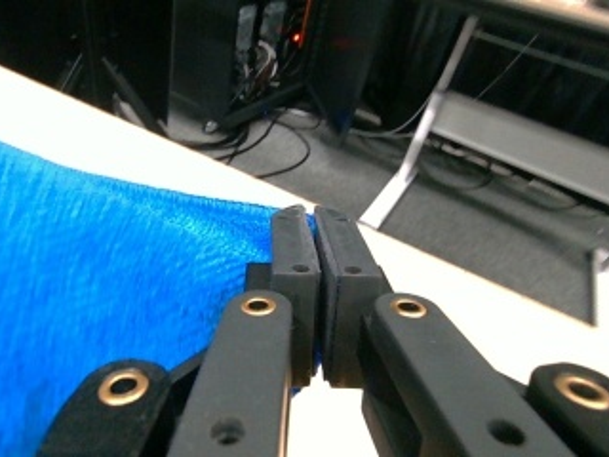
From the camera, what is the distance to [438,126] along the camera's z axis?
4.809ft

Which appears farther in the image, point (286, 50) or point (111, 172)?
point (286, 50)

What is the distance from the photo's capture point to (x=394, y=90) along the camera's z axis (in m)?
1.82

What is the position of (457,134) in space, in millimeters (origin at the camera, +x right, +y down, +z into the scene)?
(520, -322, 1451)

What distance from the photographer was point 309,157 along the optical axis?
165.5cm

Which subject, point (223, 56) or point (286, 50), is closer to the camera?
point (223, 56)

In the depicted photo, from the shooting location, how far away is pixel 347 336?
0.271 ft

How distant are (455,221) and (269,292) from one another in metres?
1.54

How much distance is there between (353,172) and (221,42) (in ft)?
2.21

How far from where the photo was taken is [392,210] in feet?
4.89

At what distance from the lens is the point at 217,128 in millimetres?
1647

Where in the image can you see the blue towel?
(14, 286)

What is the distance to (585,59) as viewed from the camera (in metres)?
1.44

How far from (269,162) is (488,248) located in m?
0.82

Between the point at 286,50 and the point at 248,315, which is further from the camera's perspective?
the point at 286,50

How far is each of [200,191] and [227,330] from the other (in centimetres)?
32.0

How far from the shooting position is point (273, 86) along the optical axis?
5.844ft

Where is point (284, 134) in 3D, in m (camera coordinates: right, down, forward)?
(-0.088, -0.400, 1.755)
